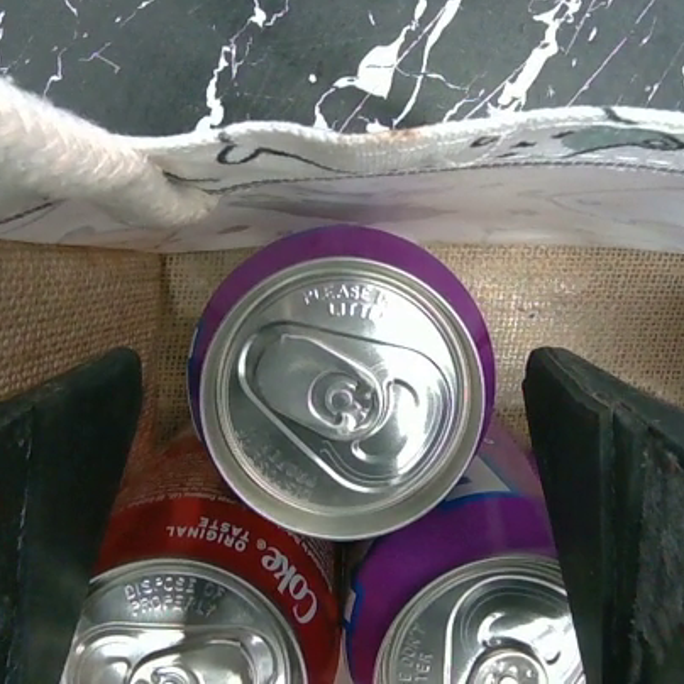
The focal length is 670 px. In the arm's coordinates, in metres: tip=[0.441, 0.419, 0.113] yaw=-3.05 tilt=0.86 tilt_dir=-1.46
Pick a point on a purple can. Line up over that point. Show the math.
Purple can: at (344, 402)
Going straight down, the gripper lands at: (334, 358)
Error right in the picture ≈ 0.003 m
Error up in the picture ≈ -0.004 m
Picture right, in the arm's axes = (cos(yaw), sin(yaw)) = (cos(-3.05), sin(-3.05)) = (-0.996, -0.091)
Picture up, in the arm's axes = (-sin(yaw), cos(yaw)) = (0.091, -0.996)
Move = error right · picture right + error up · picture up = 0.003 · (-0.996, -0.091) + (-0.004) · (0.091, -0.996) = (-0.003, 0.004) m
New position = tip + move = (0.441, 0.419) + (-0.003, 0.004) = (0.438, 0.423) m
Length of the move = √((-0.003)² + 0.004²) = 0.005 m
Lined up before the move (within 0.02 m)? 0.005 < 0.02, so yes
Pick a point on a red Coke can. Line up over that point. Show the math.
Red Coke can: at (204, 617)
Going straight down, the gripper lands at: (334, 358)
Error right in the picture ≈ -0.024 m
Error up in the picture ≈ -0.046 m
Picture right, in the arm's axes = (cos(yaw), sin(yaw)) = (cos(-3.05), sin(-3.05)) = (-0.996, -0.091)
Picture up, in the arm's axes = (-sin(yaw), cos(yaw)) = (0.091, -0.996)
Move = error right · picture right + error up · picture up = -0.024 · (-0.996, -0.091) + (-0.046) · (0.091, -0.996) = (0.020, 0.048) m
New position = tip + move = (0.441, 0.419) + (0.020, 0.048) = (0.461, 0.467) m
Length of the move = √(0.020² + 0.048²) = 0.052 m
Lined up before the move (within 0.02 m)? 0.052 ≥ 0.02, so no
